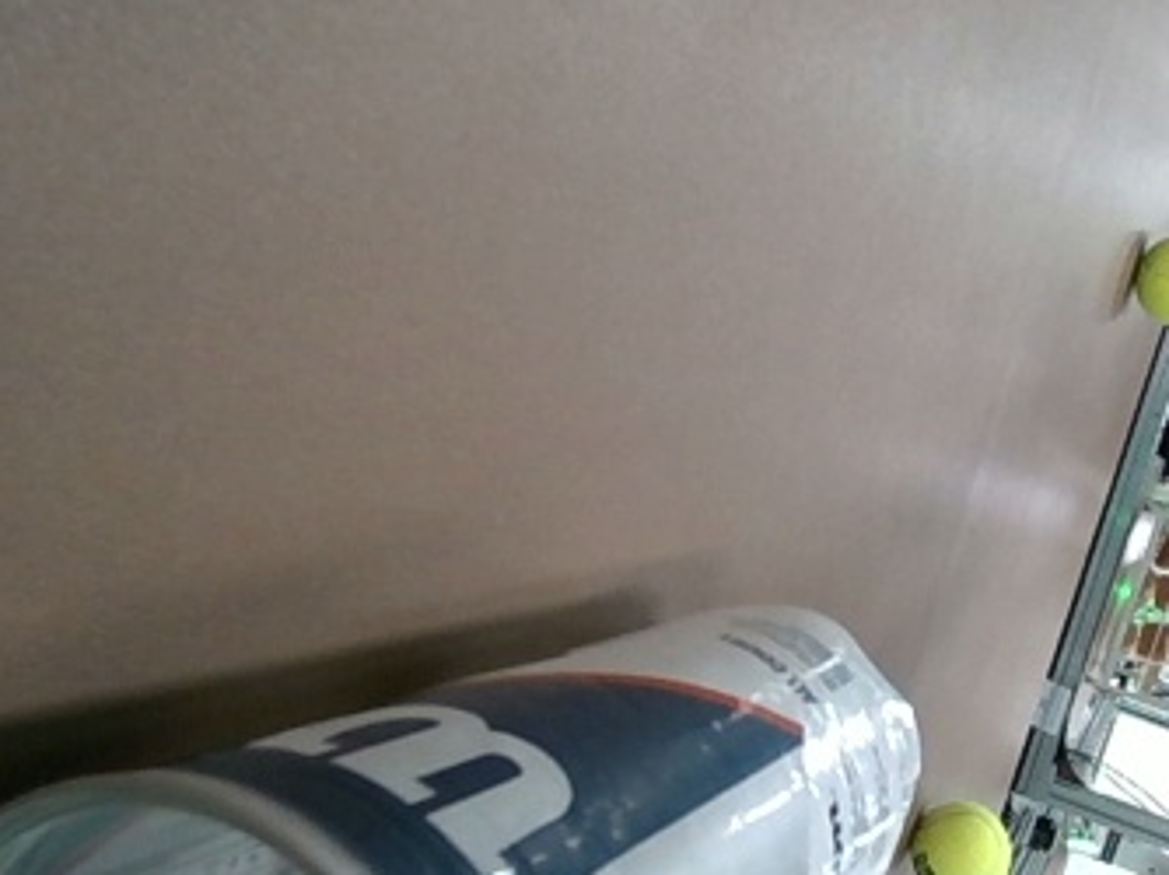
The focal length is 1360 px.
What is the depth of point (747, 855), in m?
0.198
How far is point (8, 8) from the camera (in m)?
0.120
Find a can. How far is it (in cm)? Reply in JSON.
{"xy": [593, 852], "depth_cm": 16.3}
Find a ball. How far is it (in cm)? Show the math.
Position in the image: (960, 845)
Endpoints: (911, 854), (1009, 854)
Apparent size = 1009 - 911 = 98 px
Physical size ≈ 6.5 cm
Distance from the camera = focal length × physical size / apparent size = 1360 × 6.5 / 98 = 90.2 cm
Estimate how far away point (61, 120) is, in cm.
12.9
